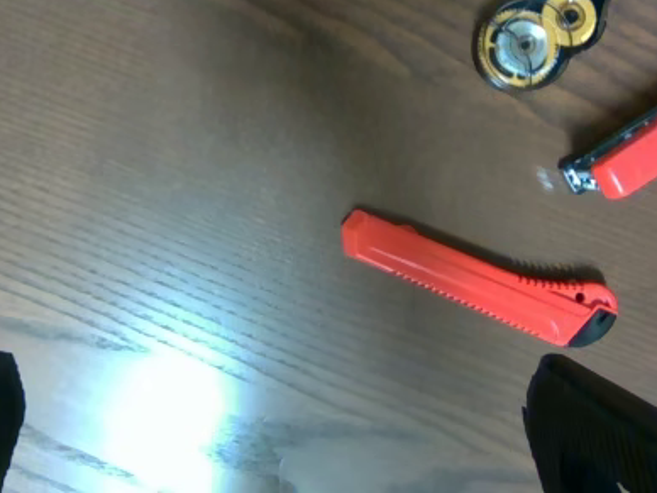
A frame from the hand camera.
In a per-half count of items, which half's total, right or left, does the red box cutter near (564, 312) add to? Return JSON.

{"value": "right"}

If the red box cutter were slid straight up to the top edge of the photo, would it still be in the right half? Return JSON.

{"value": "yes"}

